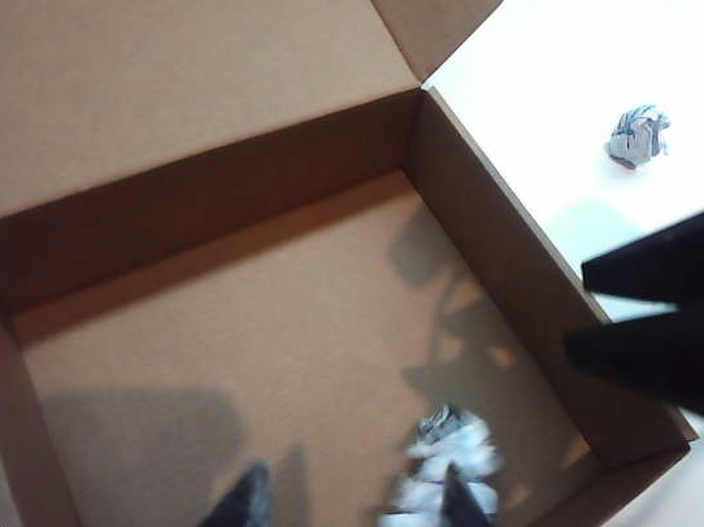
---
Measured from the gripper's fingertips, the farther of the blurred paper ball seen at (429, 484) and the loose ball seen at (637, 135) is the loose ball.
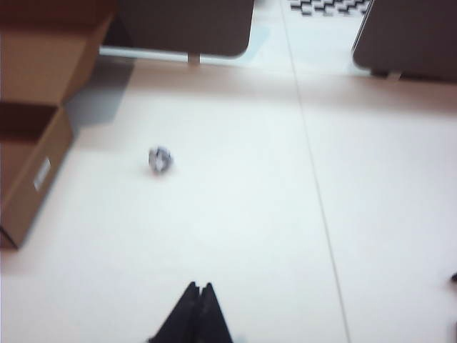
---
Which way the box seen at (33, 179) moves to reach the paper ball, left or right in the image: right.
